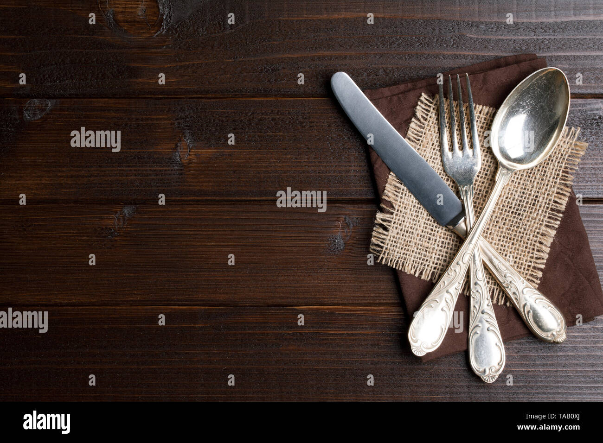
the spoon z distance from camera ... 35.8 centimetres
Euclidean the knife near 446,206–the spot at 232,1 ... 21.0 centimetres
measured distance the fork near 480,294 to the spoon near 512,156 ... 9.5 centimetres
camera range to the fork ... 35.1 centimetres
distance from camera to the knife ... 35.8 centimetres
